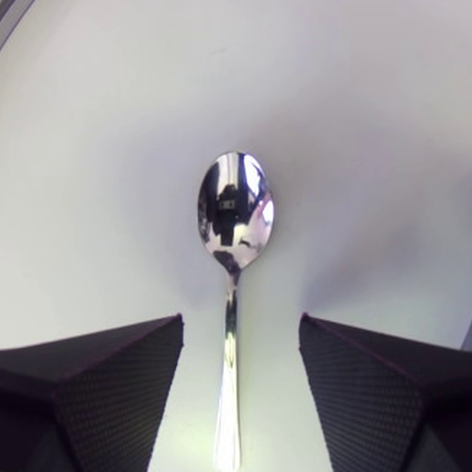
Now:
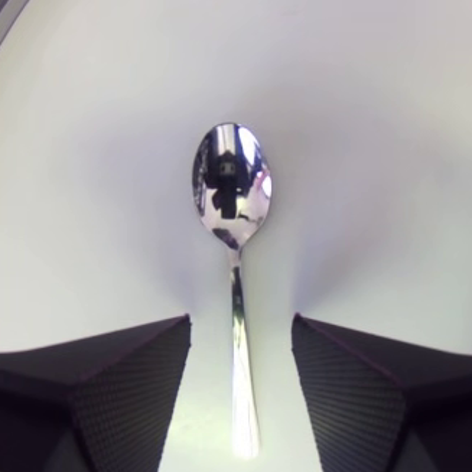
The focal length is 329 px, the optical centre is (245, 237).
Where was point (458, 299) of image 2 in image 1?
hidden
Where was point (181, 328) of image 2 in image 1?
on the gripper
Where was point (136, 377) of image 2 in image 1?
on the gripper
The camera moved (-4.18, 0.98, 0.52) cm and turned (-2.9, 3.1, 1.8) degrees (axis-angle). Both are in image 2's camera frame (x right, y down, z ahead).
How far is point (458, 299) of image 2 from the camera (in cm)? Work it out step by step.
In image 1: hidden, so can't triangulate
Depth ≈ 12.2 cm
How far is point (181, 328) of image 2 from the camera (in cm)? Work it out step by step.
In image 1: it moves with the camera, so can't triangulate
Depth ≈ 11.6 cm
